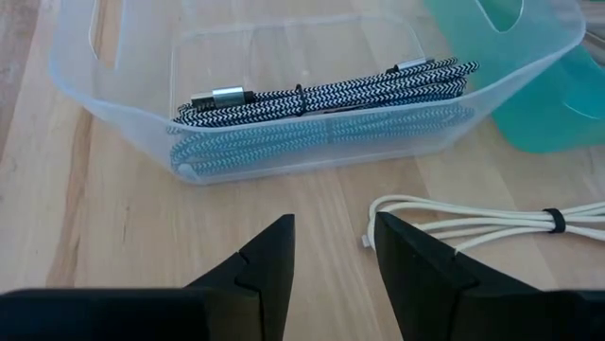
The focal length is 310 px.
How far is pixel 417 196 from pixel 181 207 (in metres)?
0.130

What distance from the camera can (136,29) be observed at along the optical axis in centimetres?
22.2

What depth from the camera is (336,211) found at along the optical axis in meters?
0.167

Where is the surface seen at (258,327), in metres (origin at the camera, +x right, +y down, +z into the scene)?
(-0.009, 0.029, 0.058)

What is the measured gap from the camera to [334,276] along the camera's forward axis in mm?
152

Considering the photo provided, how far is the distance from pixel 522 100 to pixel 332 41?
0.418 ft

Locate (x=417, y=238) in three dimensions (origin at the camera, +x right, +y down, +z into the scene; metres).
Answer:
(0.030, 0.017, 0.081)

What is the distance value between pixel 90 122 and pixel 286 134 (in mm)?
129

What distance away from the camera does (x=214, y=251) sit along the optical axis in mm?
156

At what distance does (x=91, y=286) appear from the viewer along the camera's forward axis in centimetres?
14.7

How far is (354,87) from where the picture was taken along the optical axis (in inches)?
6.62

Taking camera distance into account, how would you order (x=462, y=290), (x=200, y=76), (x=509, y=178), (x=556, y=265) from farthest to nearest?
1. (x=200, y=76)
2. (x=509, y=178)
3. (x=556, y=265)
4. (x=462, y=290)

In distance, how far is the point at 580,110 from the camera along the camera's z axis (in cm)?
14.4

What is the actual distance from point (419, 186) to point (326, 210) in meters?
0.056

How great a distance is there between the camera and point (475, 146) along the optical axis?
18.7cm

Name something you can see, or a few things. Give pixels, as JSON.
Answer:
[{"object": "thin cream cable", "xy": [473, 223]}, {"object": "clear bin", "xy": [112, 104]}]

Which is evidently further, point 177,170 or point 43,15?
point 43,15

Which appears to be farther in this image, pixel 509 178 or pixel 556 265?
pixel 509 178
